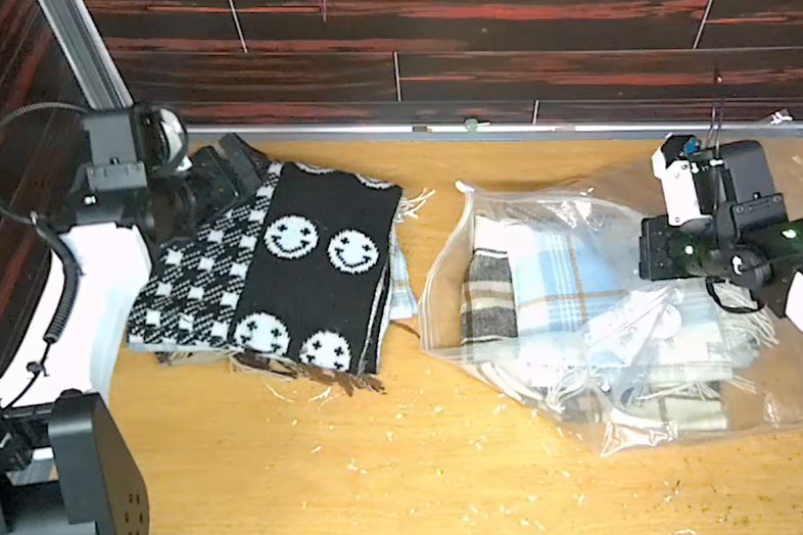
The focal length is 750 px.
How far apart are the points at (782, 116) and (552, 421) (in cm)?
64.5
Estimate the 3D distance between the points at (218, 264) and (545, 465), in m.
0.464
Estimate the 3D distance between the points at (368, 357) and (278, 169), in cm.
28.5
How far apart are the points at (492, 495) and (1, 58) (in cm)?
80.4
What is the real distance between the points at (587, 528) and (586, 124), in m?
0.663
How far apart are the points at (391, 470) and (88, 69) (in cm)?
73.1
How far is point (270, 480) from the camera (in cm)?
88.1
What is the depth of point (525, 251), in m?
1.023
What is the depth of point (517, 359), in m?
0.923
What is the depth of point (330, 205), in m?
1.036
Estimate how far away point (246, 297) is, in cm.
91.0
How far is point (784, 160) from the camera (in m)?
1.187
